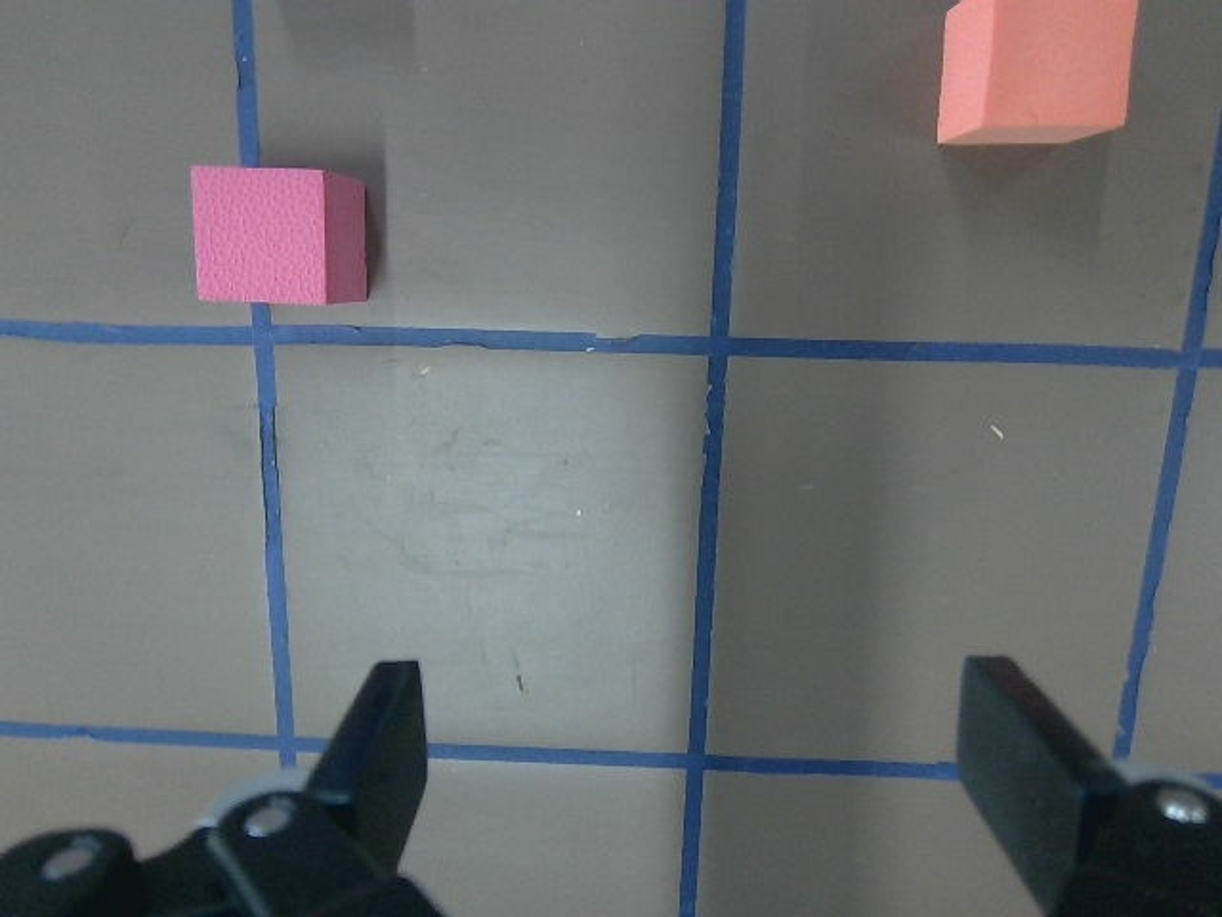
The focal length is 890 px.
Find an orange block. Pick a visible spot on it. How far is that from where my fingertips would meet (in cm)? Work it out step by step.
Where the fingertips would meet: pixel (690, 672), depth ≈ 15.9 cm
Orange block: pixel (1033, 67), depth ≈ 37.2 cm
Forward = object depth - fingertip depth = 37.2 - 15.9 = 21.3 cm
Right of the fingertips ≈ 15.9 cm
Down from the fingertips ≈ -20.1 cm
Straight-line distance = √(forward² + right² + down²) = √(21.3² + 15.9² + (-20.1)²) = 33.3 cm
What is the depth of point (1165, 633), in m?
0.49
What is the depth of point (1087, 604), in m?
0.48
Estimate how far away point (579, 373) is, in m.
0.47
